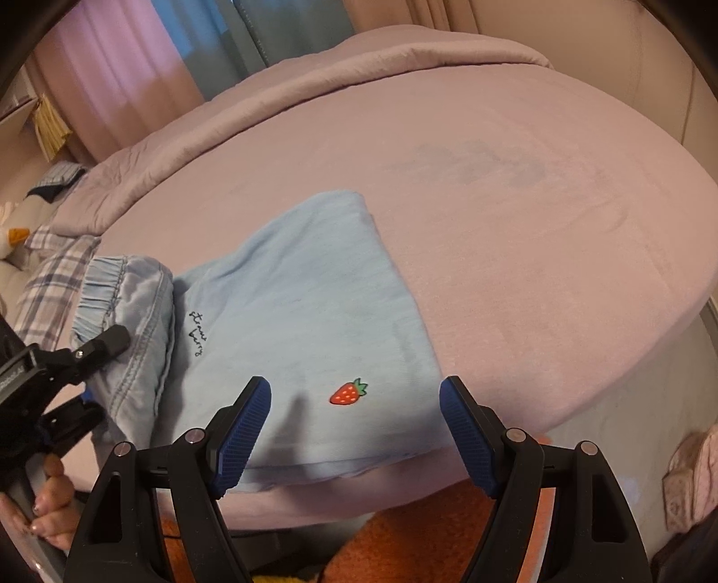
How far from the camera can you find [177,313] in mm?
205

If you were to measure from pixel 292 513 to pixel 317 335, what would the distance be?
10.5cm

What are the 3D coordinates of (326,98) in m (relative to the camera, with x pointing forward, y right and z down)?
(0.474, -0.071, -0.458)

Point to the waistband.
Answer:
[120,292]

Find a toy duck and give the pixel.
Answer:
[14, 233]

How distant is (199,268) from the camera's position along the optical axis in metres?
0.227

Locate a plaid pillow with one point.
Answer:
(49,278)

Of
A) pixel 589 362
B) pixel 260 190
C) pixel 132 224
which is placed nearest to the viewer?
pixel 589 362

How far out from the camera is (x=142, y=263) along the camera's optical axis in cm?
17.8

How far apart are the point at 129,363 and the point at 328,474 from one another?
5.84 inches

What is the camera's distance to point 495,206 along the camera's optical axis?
0.610 ft

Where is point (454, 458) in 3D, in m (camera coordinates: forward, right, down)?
(0.115, 0.045, 0.071)

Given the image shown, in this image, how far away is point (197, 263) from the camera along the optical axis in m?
0.256

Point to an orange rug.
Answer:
(426,538)

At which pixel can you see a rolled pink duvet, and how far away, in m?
(313, 85), 0.490 m

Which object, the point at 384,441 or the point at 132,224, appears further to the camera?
the point at 132,224

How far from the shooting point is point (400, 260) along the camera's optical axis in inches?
7.11

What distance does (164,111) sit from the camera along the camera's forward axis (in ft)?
2.957

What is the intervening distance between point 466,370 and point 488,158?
0.684 ft

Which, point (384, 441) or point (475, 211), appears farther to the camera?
point (475, 211)

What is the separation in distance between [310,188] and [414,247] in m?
0.143

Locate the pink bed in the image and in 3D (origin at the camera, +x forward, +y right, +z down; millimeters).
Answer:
[515,224], at (172, 113, -62)

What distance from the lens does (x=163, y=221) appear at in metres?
0.371
